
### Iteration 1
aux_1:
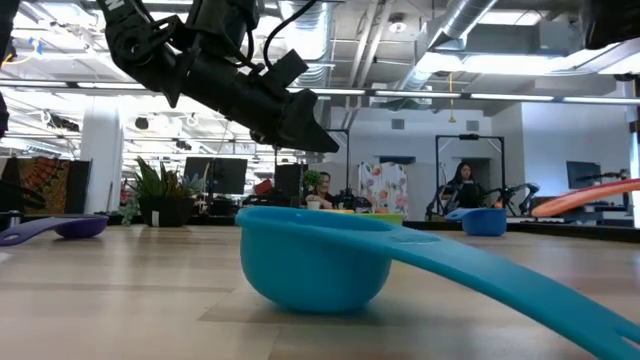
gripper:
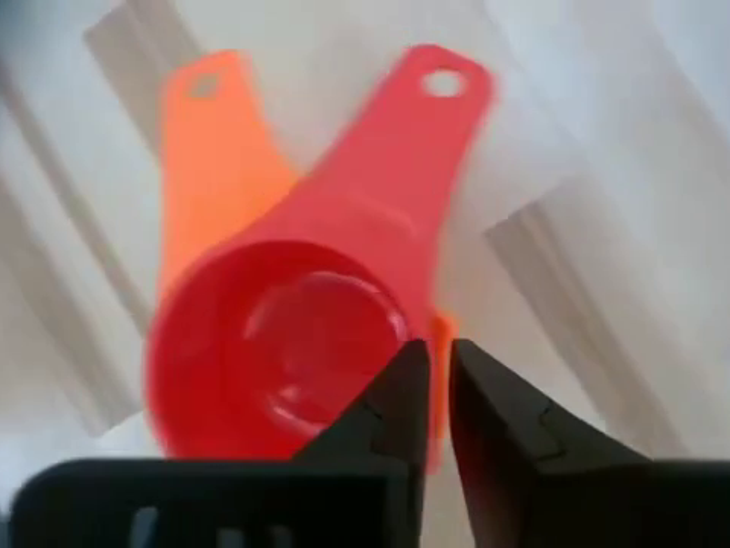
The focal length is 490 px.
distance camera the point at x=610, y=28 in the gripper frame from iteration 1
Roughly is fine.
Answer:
It's 0.17 meters away.

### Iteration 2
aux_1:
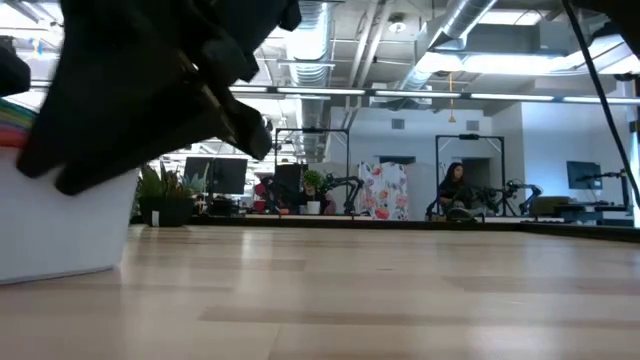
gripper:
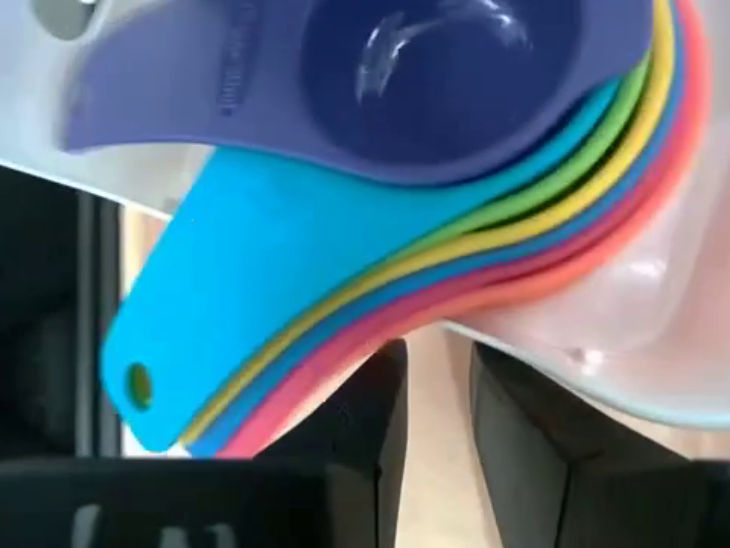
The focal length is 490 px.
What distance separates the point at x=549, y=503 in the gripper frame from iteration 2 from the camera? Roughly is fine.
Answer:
Its depth is about 0.07 meters.
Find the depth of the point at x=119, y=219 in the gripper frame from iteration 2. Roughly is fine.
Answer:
Depth: 0.20 meters.
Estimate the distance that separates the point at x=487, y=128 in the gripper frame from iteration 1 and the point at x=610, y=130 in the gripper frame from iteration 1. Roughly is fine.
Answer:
Around 0.04 meters.
